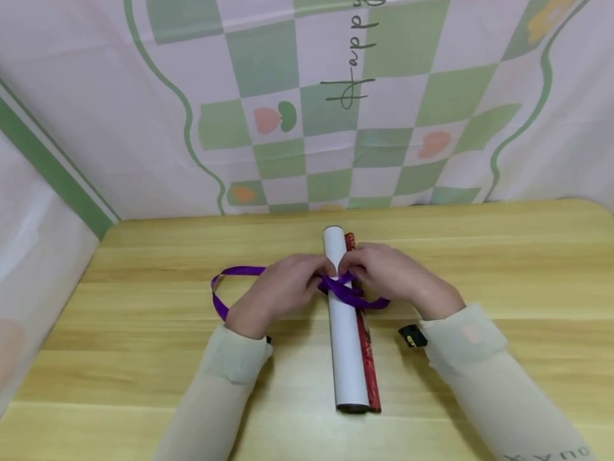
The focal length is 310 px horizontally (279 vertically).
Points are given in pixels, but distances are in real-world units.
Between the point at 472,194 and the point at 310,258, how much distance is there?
40.5 centimetres

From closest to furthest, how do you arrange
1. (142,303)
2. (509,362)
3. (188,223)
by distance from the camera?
(509,362), (142,303), (188,223)

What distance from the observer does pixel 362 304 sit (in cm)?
48.3

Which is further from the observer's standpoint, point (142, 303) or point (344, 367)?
point (142, 303)

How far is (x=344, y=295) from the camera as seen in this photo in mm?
478

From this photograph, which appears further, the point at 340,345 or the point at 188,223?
the point at 188,223

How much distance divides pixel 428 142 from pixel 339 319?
341 mm

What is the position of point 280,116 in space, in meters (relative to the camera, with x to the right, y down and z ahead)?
(-0.040, -0.189, 0.454)

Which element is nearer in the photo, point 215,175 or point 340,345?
point 340,345

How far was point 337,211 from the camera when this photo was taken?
0.669 meters

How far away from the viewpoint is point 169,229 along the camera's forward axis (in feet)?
2.165

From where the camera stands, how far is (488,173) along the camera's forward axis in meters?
0.599

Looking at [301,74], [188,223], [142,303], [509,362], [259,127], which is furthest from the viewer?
[188,223]

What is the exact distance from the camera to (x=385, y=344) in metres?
0.467

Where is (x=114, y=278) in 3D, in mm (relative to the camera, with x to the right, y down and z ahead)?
(-374, 103, 554)

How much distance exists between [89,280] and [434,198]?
27.94 inches

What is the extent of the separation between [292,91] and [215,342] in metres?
0.381

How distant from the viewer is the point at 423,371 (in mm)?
442

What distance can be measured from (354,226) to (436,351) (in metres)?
0.315

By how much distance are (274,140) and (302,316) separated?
1.046 feet

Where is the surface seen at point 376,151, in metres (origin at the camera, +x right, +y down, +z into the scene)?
(0.115, -0.148, 0.531)

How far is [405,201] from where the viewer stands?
2.172 ft

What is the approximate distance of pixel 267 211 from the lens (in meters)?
0.666
